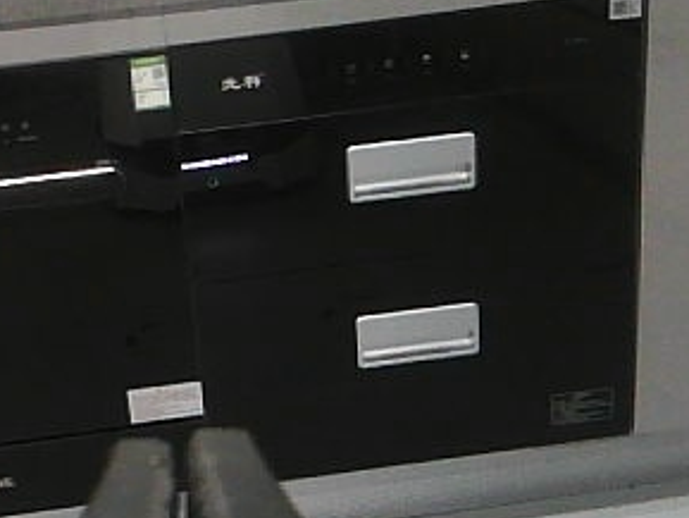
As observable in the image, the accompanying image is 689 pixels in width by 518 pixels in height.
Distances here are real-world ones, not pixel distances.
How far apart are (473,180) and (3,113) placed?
1.975 ft

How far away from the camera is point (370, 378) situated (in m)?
1.626

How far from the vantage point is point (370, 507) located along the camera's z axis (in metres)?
1.727

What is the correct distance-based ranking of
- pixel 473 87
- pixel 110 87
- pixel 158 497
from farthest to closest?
1. pixel 473 87
2. pixel 110 87
3. pixel 158 497

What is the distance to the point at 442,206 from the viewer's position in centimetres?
155.7

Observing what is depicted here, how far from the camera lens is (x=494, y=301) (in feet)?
5.329

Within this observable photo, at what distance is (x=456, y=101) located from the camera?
4.955ft

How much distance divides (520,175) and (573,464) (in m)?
0.458

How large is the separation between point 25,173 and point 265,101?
1.016 ft

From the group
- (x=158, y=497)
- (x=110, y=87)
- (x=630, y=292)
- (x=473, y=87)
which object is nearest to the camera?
(x=158, y=497)

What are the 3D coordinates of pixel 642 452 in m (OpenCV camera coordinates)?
(0.421, 0.277, 1.798)

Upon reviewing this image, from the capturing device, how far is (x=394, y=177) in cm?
152.8

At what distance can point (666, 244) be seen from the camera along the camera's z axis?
1.647m

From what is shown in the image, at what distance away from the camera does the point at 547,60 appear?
1506mm

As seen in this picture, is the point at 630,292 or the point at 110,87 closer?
the point at 110,87

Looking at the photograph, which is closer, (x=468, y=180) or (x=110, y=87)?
(x=110, y=87)

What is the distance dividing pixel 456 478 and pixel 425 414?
0.136 meters

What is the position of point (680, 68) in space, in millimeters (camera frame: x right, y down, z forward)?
(410, -237, 1534)

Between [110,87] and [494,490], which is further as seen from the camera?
[494,490]

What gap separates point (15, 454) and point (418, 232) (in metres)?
0.613

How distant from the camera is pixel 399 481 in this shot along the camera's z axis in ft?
5.634

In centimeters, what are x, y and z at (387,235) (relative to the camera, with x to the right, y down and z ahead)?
(5.5, -3.0, 156.0)

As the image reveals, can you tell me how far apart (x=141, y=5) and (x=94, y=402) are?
1.758ft
